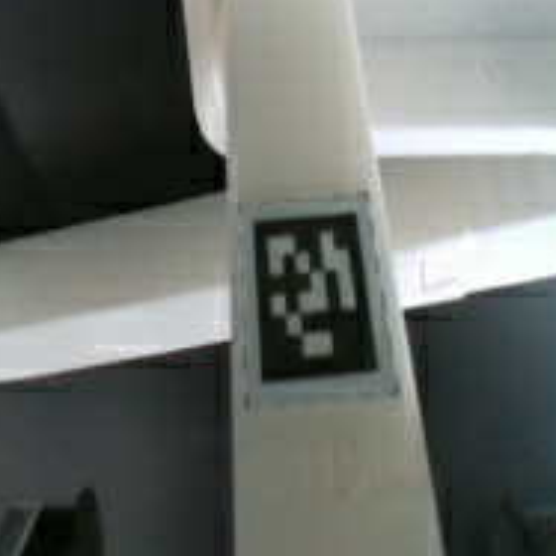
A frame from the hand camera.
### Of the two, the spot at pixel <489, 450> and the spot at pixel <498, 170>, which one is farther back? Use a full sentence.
Of the two, the spot at pixel <489, 450> and the spot at pixel <498, 170>, the farther is the spot at pixel <489, 450>.

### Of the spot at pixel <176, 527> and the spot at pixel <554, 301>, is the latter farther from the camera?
no

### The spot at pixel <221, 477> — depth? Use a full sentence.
From the lens, the spot at pixel <221, 477> is about 12.6 in away.

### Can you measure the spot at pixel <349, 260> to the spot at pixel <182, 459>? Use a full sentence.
From the spot at pixel <349, 260> to the spot at pixel <182, 459> it is 9.7 in.

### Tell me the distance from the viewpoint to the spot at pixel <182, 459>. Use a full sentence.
The distance between the lens and the spot at pixel <182, 459> is 12.2 in.

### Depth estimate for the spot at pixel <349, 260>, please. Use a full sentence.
Along the camera's viewing axis, the spot at pixel <349, 260> is 3.4 in out.

